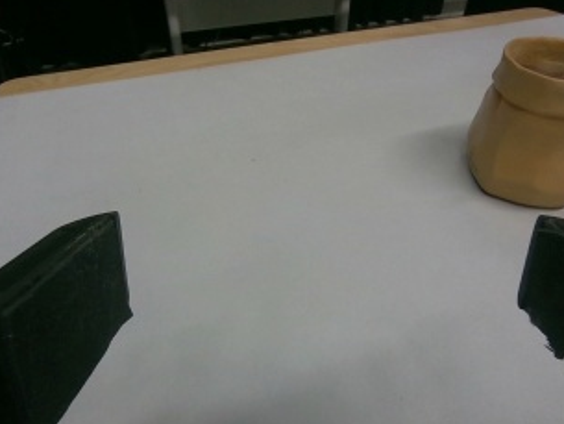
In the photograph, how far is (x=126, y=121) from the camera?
0.332 meters

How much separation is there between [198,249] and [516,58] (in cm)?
23.5

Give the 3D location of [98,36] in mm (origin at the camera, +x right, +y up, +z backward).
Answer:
(-698, 670, -1530)

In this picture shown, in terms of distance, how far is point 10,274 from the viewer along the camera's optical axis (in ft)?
0.213

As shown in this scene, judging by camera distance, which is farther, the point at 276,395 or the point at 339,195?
the point at 339,195

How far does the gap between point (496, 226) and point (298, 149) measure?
0.469 ft

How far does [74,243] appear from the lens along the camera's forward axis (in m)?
0.073

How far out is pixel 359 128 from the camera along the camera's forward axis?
0.324m

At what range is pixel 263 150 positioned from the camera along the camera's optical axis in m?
0.300

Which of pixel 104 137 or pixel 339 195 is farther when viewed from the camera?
pixel 104 137

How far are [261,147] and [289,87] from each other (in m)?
0.104

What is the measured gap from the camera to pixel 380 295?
0.202 metres

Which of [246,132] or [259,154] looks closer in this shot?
[259,154]

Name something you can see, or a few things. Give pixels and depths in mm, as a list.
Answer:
- pot [544,124]: 218 mm

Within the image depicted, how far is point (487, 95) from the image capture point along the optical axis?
0.254 m

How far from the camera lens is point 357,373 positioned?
0.564 feet

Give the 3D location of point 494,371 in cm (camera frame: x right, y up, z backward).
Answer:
(9.2, -6.9, -17.2)

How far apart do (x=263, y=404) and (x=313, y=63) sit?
13.87 inches
